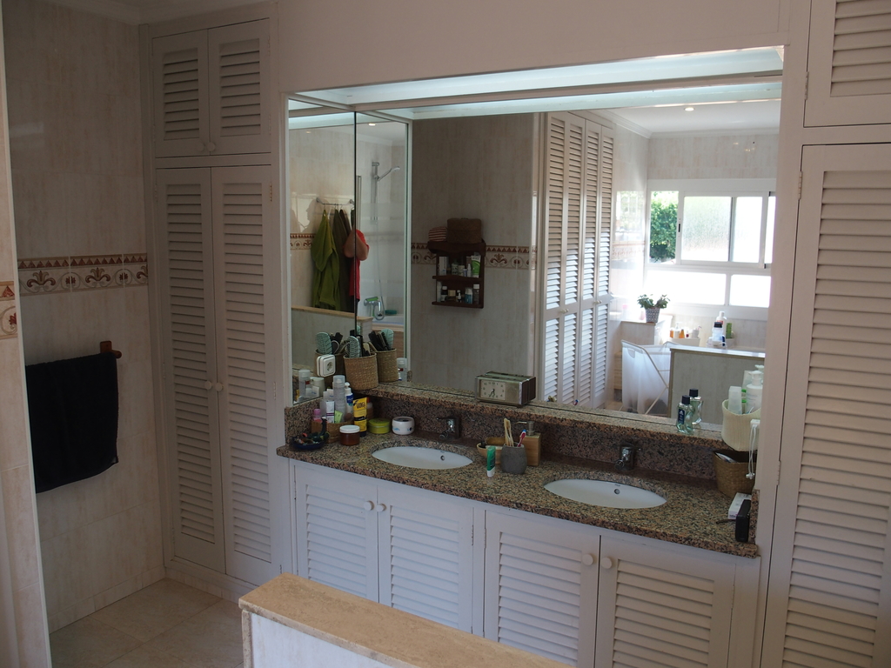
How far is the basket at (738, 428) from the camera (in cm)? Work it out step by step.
Endpoints: (726, 400), (726, 444)
Actual size ≈ 14.9 cm
Size in pixels = 444 - 400 = 44 px
Focal length ≈ 720 px
Depth = focal length * actual size / size in pixels = 720 * 14.9 / 44 = 243.8 cm
